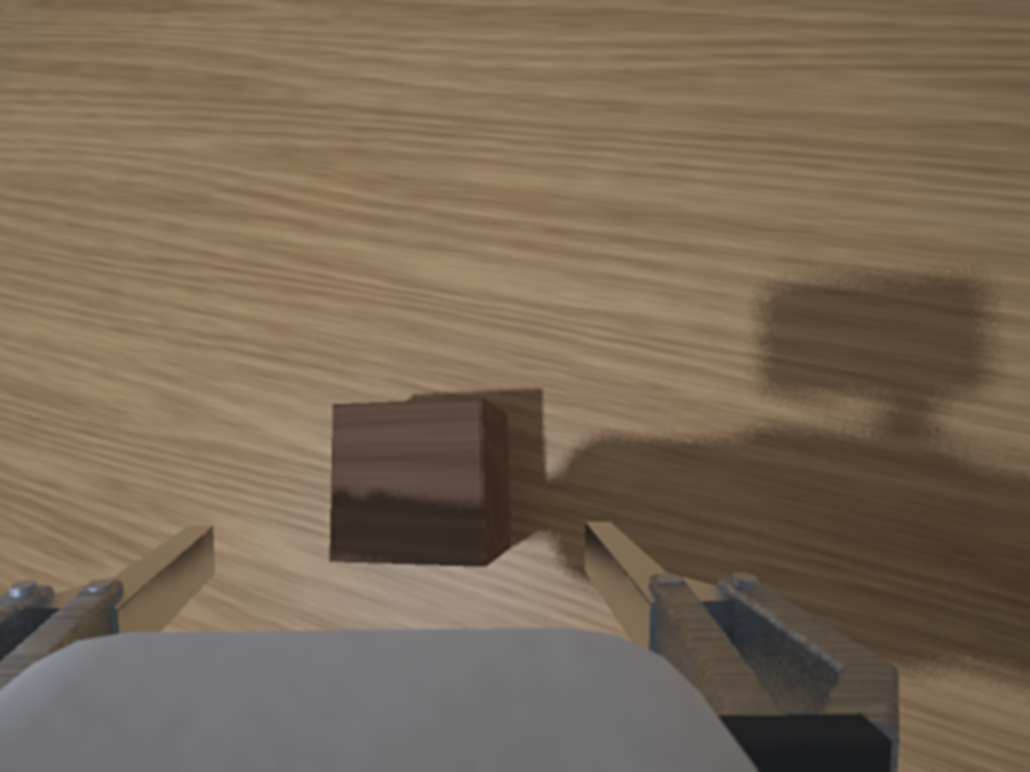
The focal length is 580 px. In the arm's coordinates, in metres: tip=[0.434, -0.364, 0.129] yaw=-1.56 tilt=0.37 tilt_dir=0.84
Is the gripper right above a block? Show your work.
Block: at (419, 483)
Going straight down, the gripper lands at: (431, 537)
Error right in the image ≈ -0.005 m
Error up in the image ≈ 0.018 m
Image right, in the arm's axes = (cos(yaw), sin(yaw)) = (cos(-1.56), sin(-1.56)) = (0.011, -1.000)
Image up, in the arm's axes = (-sin(yaw), cos(yaw)) = (1.000, 0.011)
Move = error right × image right + error up × image up = -0.005 × (0.011, -1.000) + 0.018 × (1.000, 0.011) = (0.018, 0.005) m
Target = tip + move = (0.434, -0.364) + (0.018, 0.005) = (0.452, -0.359) m
Length of the move = √(0.018² + 0.005²) = 0.019 m
Lined up (within 0.02 m)? 0.019 < 0.02, so yes
